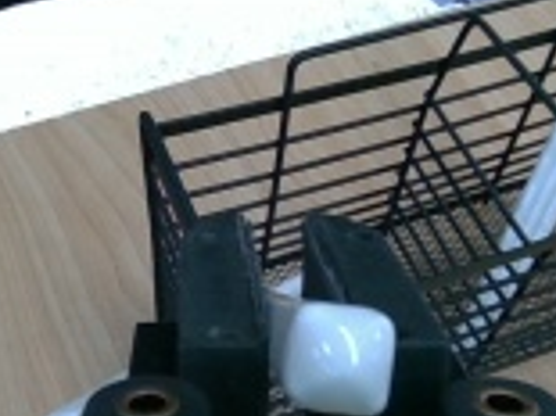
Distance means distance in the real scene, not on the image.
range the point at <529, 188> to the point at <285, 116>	104mm
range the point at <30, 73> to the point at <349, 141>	1041mm
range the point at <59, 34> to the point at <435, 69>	1238mm
